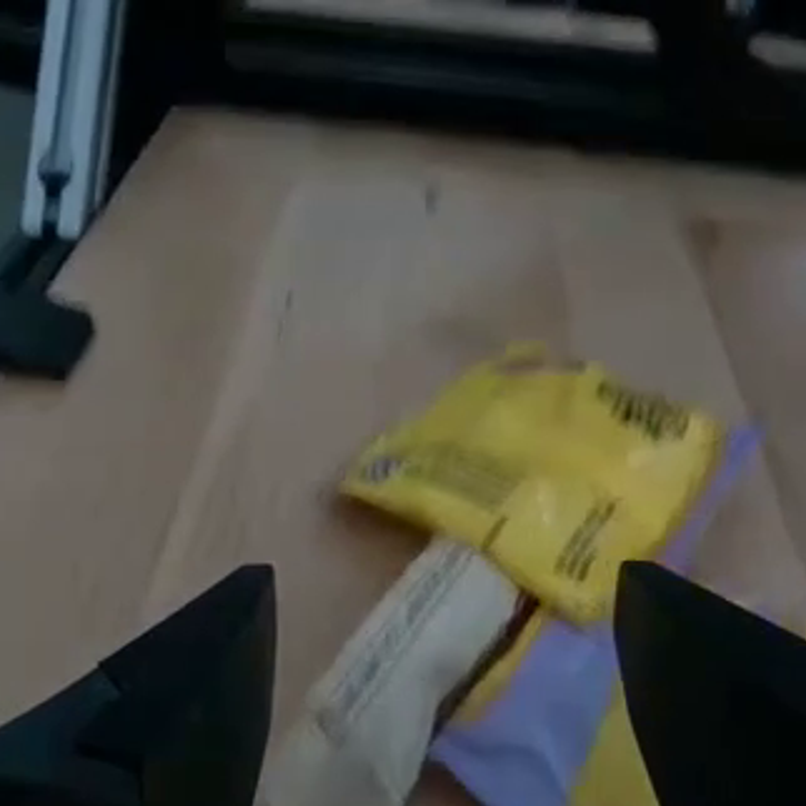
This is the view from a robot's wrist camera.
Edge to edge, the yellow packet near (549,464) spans 6.0 centimetres.
